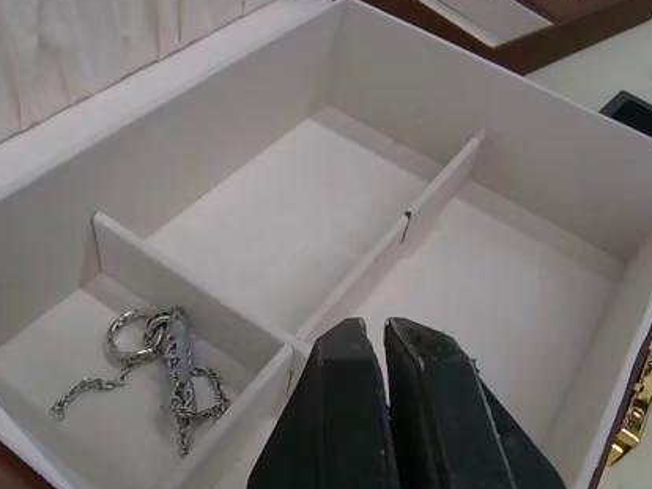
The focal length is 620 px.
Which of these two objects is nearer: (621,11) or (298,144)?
(298,144)

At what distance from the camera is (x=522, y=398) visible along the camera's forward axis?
0.210 m

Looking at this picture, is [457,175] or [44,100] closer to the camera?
[44,100]

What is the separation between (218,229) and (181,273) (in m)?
0.056

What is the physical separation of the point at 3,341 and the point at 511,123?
0.656ft

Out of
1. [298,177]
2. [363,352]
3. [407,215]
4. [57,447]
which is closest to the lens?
[363,352]

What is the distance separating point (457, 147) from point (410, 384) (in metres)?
0.206

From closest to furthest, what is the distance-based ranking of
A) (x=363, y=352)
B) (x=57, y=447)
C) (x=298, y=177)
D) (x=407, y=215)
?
(x=363, y=352)
(x=57, y=447)
(x=407, y=215)
(x=298, y=177)

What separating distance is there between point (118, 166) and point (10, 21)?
49 millimetres

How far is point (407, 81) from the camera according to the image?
268 mm

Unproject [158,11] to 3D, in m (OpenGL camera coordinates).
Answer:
(-0.058, 0.080, -0.217)

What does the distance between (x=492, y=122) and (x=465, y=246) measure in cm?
5.1

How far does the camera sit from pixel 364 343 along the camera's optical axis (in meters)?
0.085

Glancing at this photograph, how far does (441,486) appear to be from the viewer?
2.39 inches

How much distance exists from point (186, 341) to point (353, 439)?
0.451 feet

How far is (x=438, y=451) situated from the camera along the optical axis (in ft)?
0.211

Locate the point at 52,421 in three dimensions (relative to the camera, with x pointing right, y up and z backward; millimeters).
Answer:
(-80, -52, -178)

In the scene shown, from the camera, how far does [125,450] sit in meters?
0.175

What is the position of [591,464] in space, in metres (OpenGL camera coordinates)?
(0.061, -0.051, -0.141)

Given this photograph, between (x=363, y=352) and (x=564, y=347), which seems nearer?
(x=363, y=352)

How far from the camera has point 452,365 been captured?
0.251 ft

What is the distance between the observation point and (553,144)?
0.246 metres

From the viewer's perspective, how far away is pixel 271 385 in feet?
0.572
